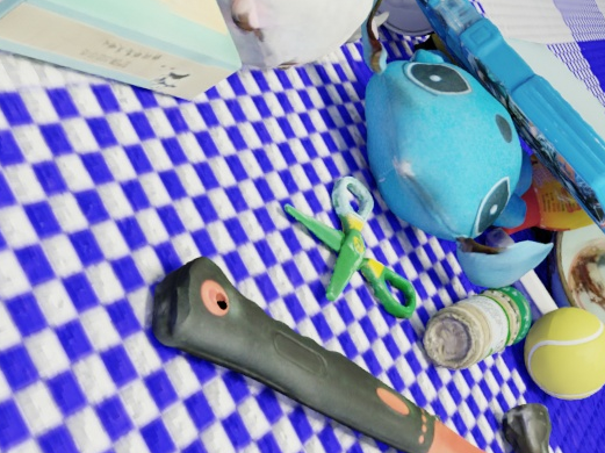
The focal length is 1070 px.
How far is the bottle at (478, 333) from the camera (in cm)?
67.7
